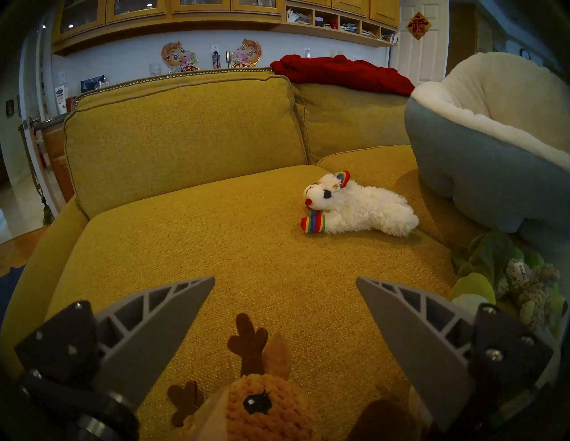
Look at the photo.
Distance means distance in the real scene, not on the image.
The estimated distance from the spot at pixel 106,141 to the spot at pixel 107,53 is 63.3 in.
Of the spot at pixel 258,312 and the spot at pixel 107,53, nearest the camera position is the spot at pixel 258,312.
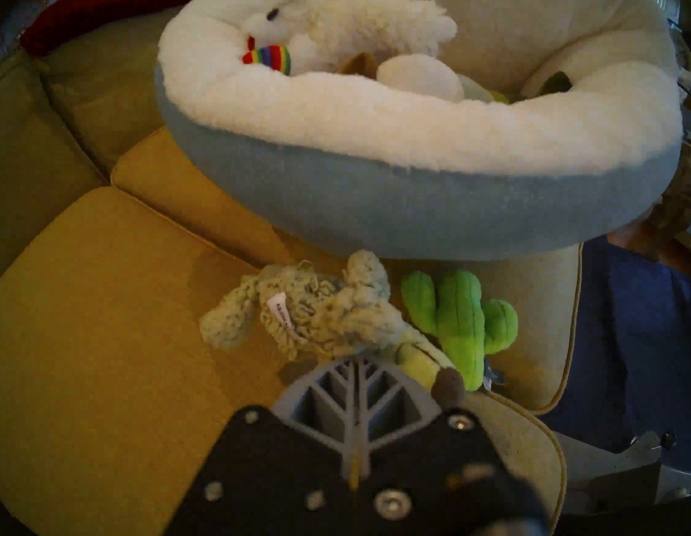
The estimated distance from the spot at pixel 291,148 to the spot at pixel 204,59 is 4.1 in.
Of the spot at pixel 589,324 and the spot at pixel 291,148, nearest the camera position is the spot at pixel 291,148.
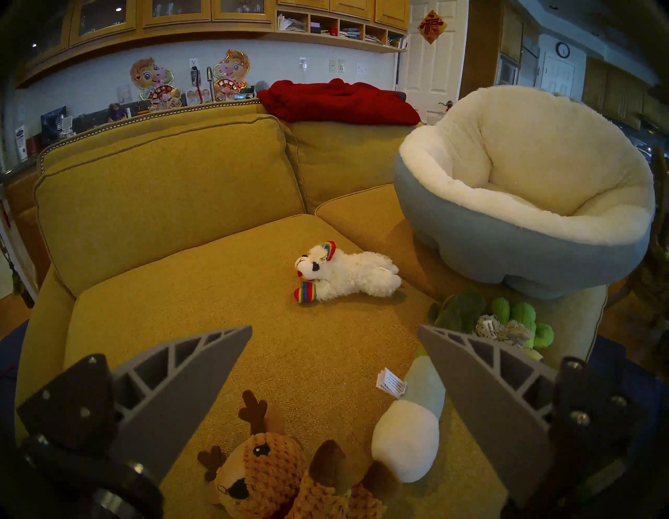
The estimated distance from the spot at pixel 420,219 to the spot at pixel 173,74 is 78.7 in.
Of the spot at pixel 130,102 and the spot at pixel 168,426, nearest the camera position is the spot at pixel 168,426.
